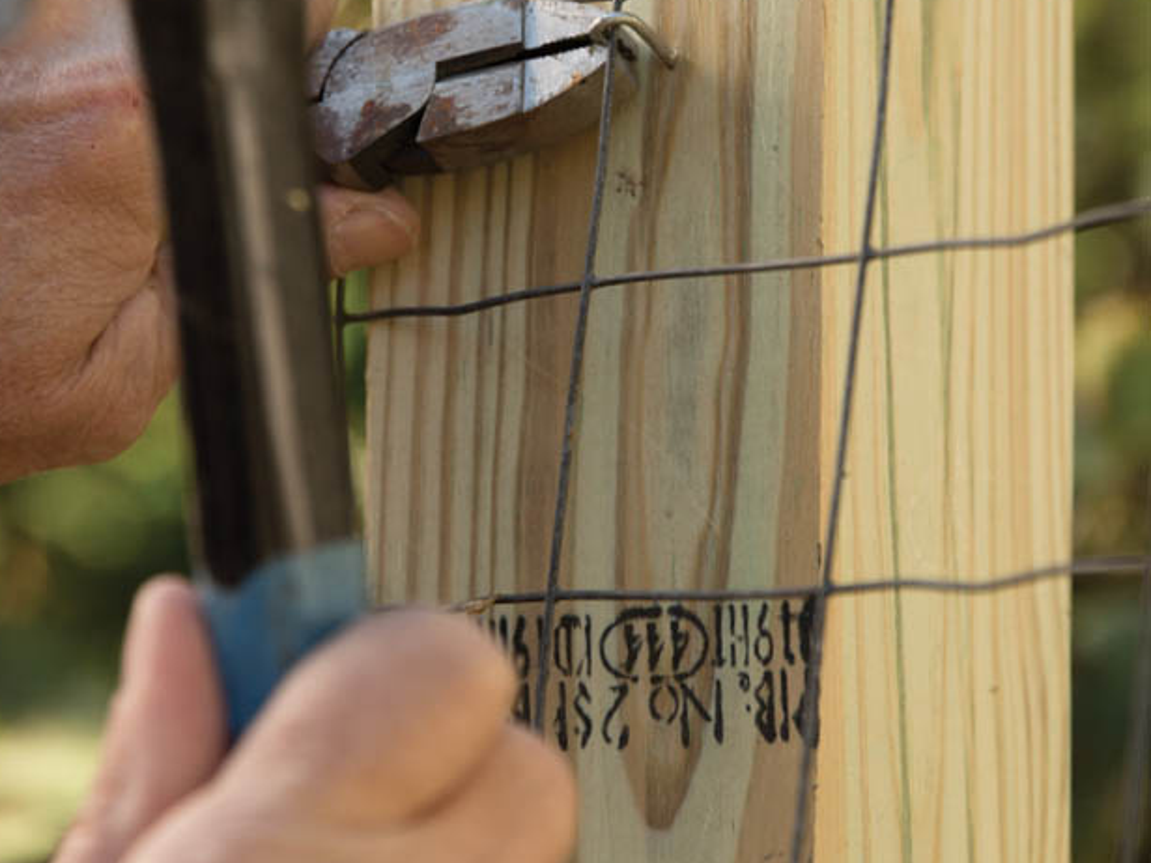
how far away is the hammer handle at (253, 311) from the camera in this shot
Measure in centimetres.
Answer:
57.7 centimetres
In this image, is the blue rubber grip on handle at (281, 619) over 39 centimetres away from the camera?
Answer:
yes
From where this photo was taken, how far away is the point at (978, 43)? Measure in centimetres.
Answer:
83.5 centimetres
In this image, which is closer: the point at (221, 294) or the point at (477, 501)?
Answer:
the point at (221, 294)
